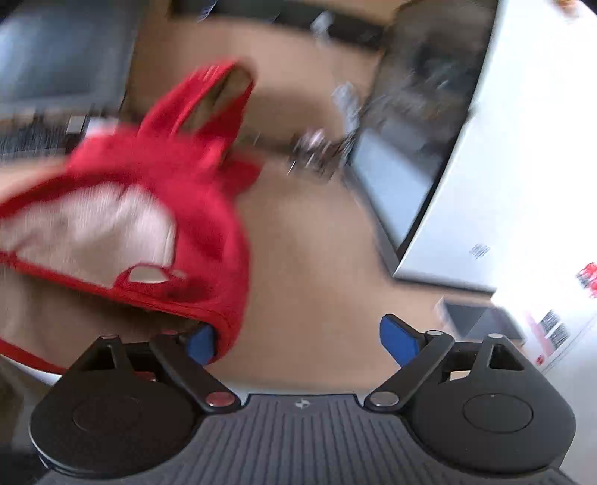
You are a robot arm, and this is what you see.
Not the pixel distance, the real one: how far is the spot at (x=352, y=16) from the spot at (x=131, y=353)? I'd say 67.5 centimetres.
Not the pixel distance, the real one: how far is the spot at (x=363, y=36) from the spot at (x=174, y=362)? I'd say 66.3 centimetres.
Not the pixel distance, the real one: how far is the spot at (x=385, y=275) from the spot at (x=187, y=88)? I'd say 44.6 centimetres.
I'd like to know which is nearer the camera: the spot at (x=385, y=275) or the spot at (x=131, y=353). The spot at (x=131, y=353).
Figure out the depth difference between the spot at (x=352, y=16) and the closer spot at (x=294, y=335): 21.4 centimetres more distance.
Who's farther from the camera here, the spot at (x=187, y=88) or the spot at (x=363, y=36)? That would be the spot at (x=363, y=36).
